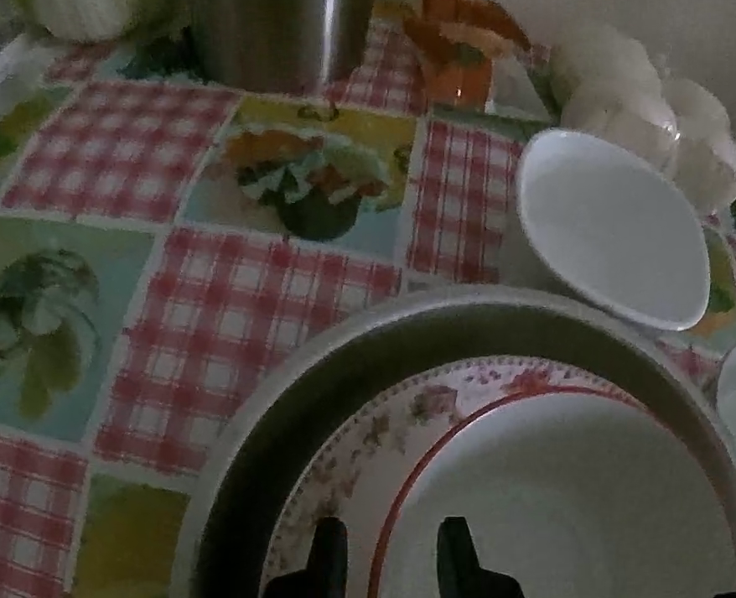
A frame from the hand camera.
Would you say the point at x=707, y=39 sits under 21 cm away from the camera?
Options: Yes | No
No
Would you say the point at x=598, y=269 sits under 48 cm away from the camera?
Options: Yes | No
Yes
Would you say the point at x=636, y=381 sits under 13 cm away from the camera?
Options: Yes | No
No
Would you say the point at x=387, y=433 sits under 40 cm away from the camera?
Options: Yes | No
Yes
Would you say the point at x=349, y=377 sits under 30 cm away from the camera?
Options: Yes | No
Yes
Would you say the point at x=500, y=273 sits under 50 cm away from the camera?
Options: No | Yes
Yes
